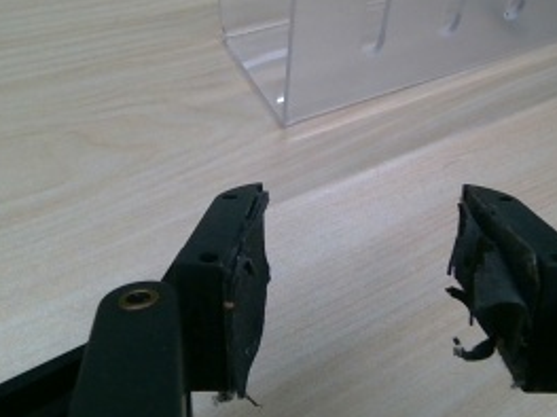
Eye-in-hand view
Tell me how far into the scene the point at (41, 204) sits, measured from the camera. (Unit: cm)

17.0

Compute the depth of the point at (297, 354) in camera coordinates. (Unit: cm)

14.3

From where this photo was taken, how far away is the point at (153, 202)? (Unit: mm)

173

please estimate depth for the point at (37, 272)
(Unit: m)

0.156

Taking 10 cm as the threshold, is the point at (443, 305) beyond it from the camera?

yes

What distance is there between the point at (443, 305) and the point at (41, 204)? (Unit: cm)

14.5

